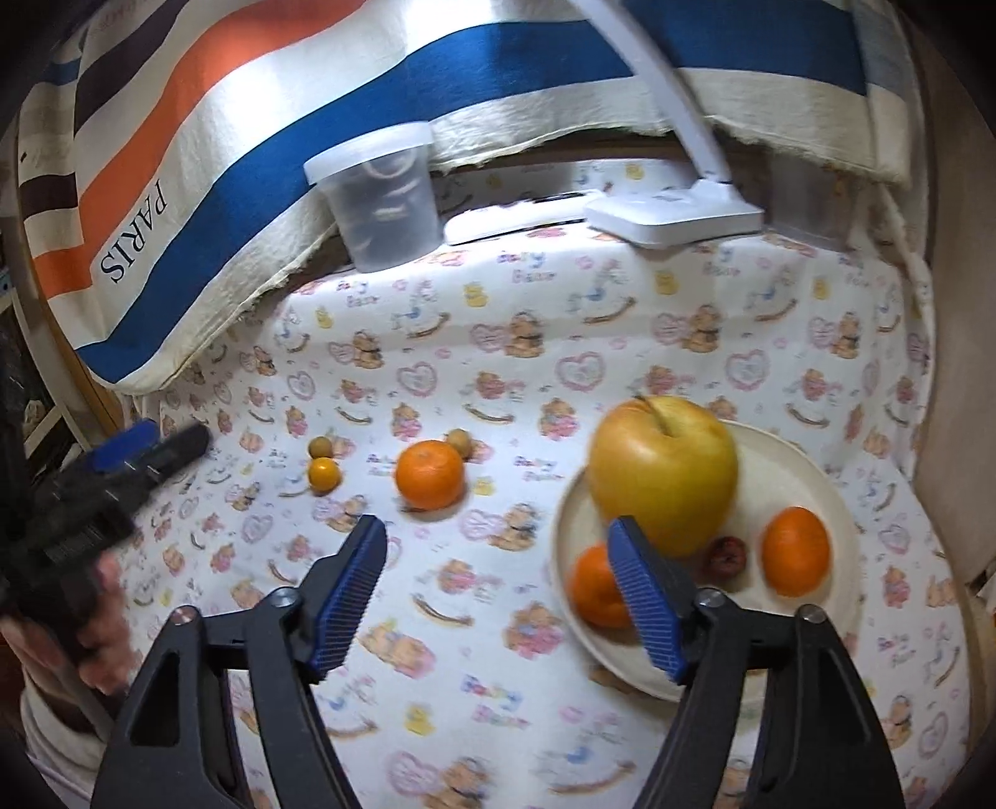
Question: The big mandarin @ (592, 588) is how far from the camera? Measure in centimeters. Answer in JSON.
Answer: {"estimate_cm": 16.2}

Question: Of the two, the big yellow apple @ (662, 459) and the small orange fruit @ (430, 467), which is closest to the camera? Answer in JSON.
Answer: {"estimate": "big yellow apple"}

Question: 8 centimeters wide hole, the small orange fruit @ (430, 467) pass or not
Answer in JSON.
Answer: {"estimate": true}

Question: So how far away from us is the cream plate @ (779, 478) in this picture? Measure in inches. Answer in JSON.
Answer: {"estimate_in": 8.3}

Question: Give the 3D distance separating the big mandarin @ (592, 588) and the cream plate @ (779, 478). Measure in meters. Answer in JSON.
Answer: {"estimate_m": 0.164}

